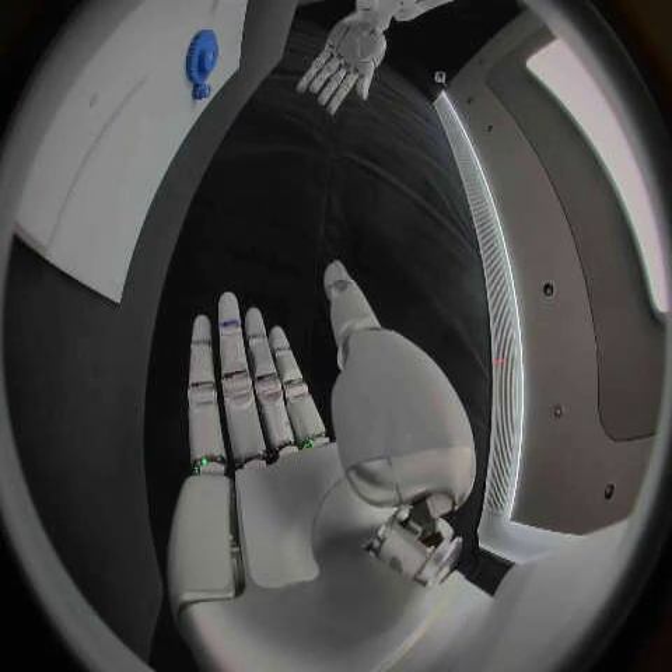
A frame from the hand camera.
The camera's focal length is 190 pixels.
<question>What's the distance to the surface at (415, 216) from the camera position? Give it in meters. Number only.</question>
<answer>0.914</answer>
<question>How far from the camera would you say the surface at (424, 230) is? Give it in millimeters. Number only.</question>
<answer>915</answer>
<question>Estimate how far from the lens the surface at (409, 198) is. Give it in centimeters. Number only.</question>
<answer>94.0</answer>
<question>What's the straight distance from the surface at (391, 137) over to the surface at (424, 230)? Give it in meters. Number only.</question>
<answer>0.699</answer>
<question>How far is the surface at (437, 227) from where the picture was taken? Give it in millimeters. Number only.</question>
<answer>975</answer>
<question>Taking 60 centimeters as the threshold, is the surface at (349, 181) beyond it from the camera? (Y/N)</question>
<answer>Y</answer>
